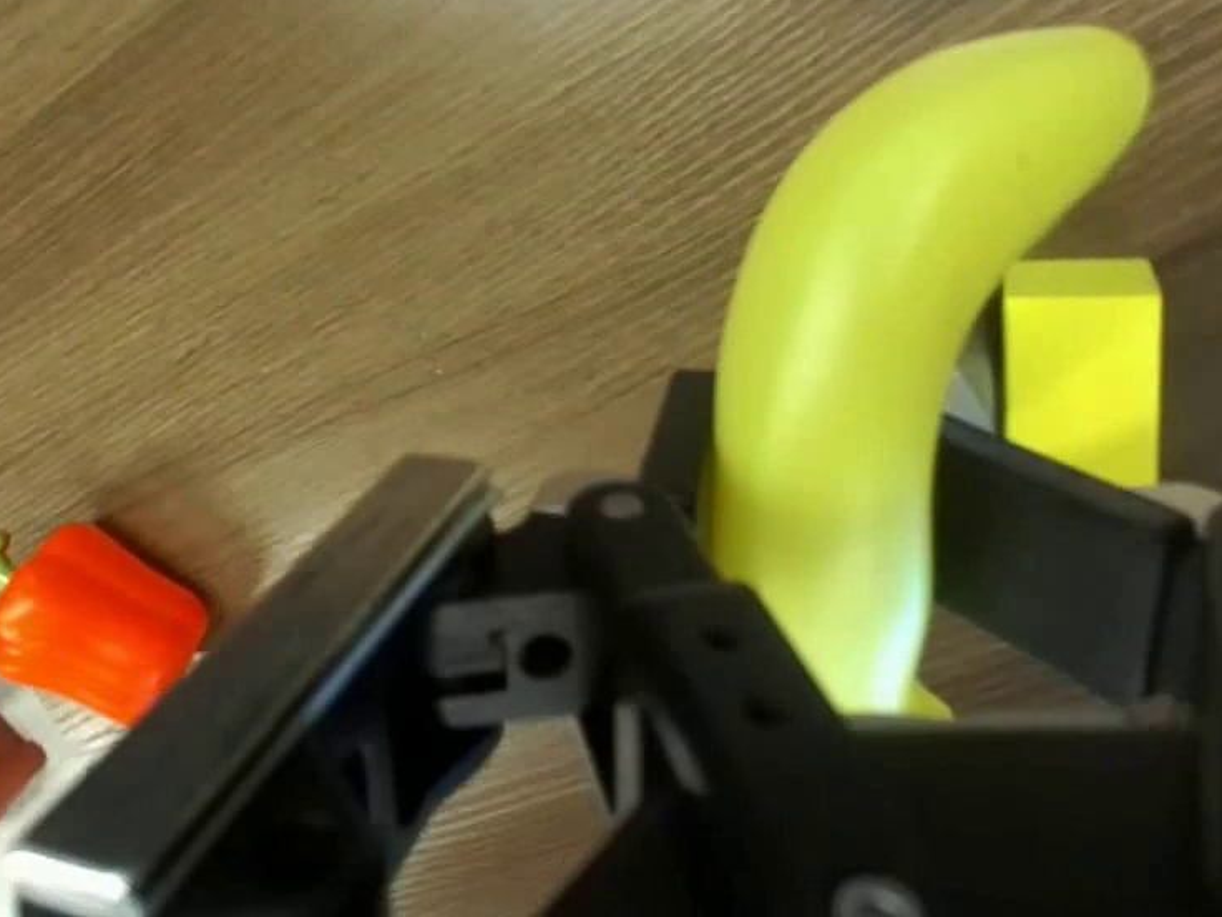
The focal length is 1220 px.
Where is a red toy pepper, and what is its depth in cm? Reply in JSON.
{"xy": [100, 623], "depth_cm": 36.8}
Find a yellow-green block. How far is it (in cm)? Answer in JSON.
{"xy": [1081, 304], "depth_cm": 25.0}
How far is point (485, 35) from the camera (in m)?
0.311
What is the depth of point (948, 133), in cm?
14.7
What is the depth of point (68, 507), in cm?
40.9
